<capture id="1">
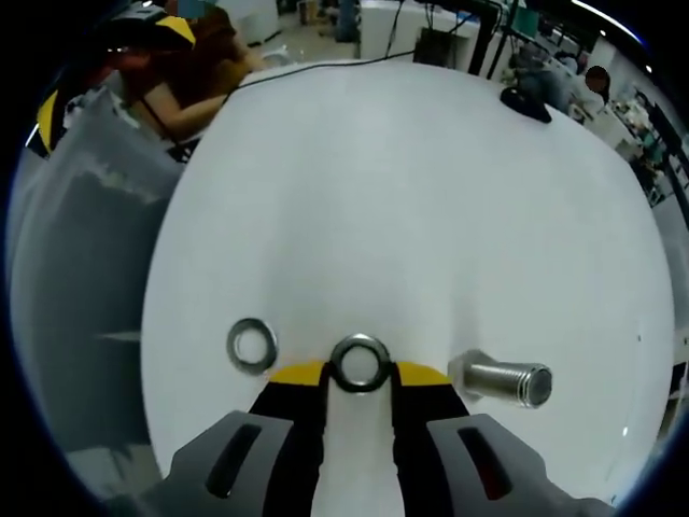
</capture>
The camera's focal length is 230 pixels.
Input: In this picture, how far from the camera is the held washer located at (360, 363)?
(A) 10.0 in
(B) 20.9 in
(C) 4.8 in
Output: (C)
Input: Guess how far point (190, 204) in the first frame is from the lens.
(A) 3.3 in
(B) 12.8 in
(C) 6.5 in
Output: (C)
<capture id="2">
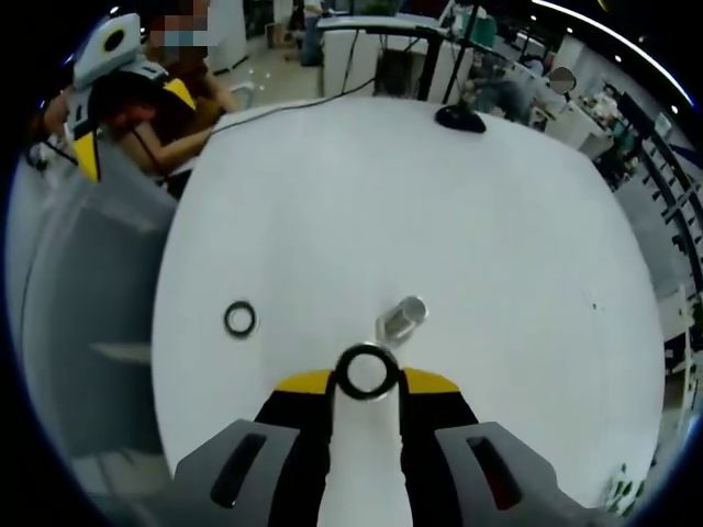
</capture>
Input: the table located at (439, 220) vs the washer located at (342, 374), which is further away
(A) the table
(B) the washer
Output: (A)
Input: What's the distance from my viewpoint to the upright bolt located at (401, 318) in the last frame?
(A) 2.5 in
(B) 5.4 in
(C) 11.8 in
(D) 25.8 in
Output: (B)
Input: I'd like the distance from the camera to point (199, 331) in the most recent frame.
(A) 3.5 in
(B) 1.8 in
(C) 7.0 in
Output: (C)
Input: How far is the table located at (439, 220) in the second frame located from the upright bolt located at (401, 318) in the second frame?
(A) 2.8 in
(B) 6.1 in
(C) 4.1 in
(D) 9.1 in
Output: (B)
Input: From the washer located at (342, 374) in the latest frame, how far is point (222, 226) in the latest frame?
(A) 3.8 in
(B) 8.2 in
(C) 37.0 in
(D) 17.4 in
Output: (B)
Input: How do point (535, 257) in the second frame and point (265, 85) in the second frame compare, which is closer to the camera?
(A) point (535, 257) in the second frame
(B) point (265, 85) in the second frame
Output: (A)
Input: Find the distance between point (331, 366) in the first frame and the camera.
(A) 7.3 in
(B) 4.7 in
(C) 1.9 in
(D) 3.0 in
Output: (B)
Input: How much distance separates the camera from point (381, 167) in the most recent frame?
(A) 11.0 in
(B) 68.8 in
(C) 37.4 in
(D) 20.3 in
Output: (A)
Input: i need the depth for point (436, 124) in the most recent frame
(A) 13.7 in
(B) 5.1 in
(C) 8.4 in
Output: (A)
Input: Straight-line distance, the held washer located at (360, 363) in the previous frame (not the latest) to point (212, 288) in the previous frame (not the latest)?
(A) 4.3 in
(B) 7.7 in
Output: (A)
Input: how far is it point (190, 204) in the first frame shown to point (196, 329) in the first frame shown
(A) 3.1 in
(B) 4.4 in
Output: (B)
